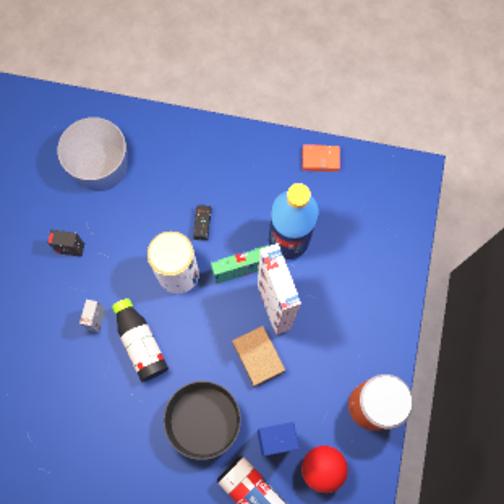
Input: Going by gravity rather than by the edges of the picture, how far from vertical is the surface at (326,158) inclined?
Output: Around 90 degrees
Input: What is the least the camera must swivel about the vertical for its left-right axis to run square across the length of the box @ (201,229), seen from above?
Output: Around 3 degrees
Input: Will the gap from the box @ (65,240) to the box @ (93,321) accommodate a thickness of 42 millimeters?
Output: Yes
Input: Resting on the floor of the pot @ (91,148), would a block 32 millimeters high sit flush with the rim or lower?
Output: Yes
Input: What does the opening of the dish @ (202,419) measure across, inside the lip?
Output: Around 109 millimeters
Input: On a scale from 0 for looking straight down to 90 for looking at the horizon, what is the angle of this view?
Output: Around 17 degrees
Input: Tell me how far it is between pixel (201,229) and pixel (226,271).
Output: Around 97 millimeters
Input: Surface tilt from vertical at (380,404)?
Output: Around 90 degrees
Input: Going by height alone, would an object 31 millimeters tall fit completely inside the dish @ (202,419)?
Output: Yes
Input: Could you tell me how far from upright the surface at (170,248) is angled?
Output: Around 90 degrees
